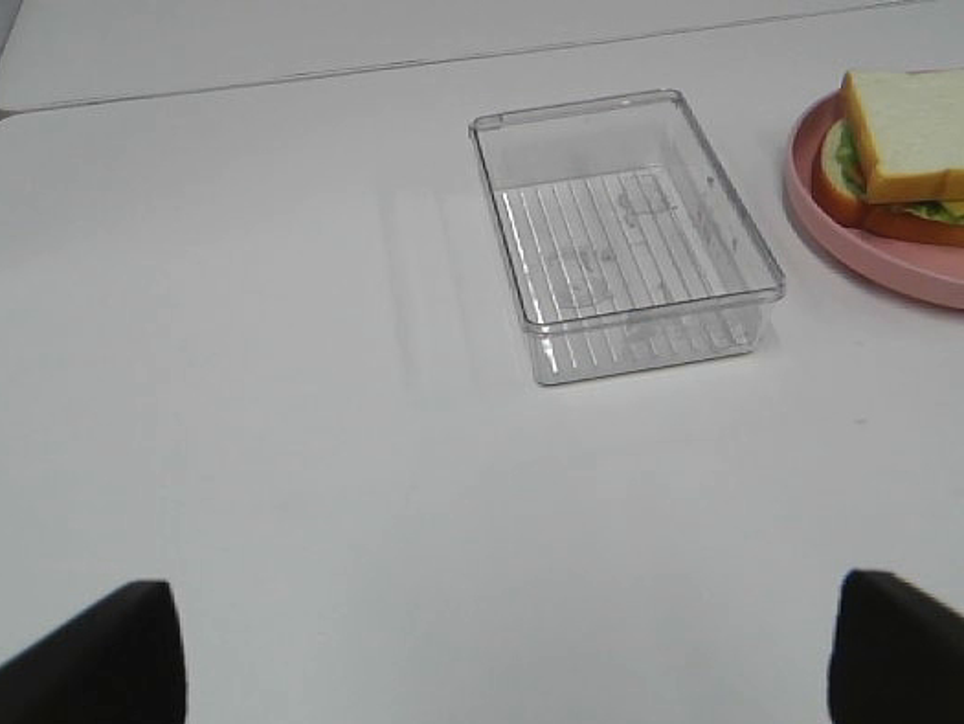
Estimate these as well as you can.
In order to align with the plate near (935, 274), should the arm translate left or right?
Options: left | right
right
Ignoring left-right and up-down, how far ahead of the fingers along the gripper's axis is the plate?
Options: 78.1 cm | 37.0 cm
37.0 cm
